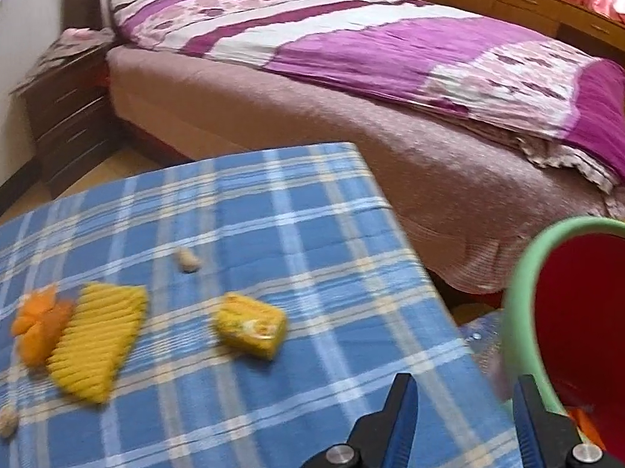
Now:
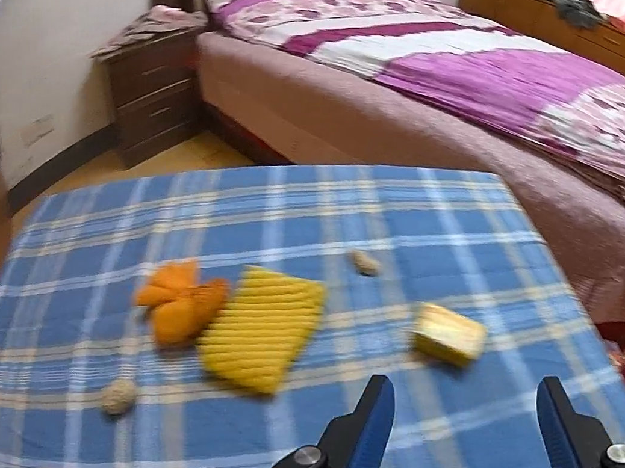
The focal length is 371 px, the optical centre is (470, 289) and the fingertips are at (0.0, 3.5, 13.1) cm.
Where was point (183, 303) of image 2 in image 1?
[36, 328]
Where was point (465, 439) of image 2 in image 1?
[266, 437]
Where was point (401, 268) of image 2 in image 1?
[220, 260]
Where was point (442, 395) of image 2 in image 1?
[244, 390]
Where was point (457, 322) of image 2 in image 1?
[256, 310]
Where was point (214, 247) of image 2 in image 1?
[72, 269]
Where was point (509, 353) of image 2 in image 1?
[322, 337]
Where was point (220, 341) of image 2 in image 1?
[62, 358]
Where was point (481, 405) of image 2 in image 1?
[286, 398]
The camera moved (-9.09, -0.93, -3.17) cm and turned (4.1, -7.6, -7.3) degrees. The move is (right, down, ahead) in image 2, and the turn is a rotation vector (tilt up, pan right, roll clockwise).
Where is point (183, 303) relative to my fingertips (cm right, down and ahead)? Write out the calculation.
Match in image 1: (36, 328)
Lens distortion: too large to triangulate
Depth ≈ 16.8 cm
Right of the camera ≈ -16.7 cm
Down from the camera ≈ 0.8 cm
From the fingertips = (right, down, depth) − fingertips = (-16.7, 0.8, 16.8) − (0.0, 3.5, 13.1) = (-16.7, -2.7, 3.7) cm
Is that point where the fingertips would close? no
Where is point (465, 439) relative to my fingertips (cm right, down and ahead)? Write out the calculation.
Match in image 1: (266, 437)
Lens distortion: too large to triangulate
Depth ≈ 19.9 cm
Right of the camera ≈ -0.2 cm
Down from the camera ≈ 8.5 cm
From the fingertips = (right, down, depth) − fingertips = (-0.2, 8.5, 19.9) − (0.0, 3.5, 13.1) = (-0.2, 5.0, 6.8) cm
Is that point where the fingertips would close? no
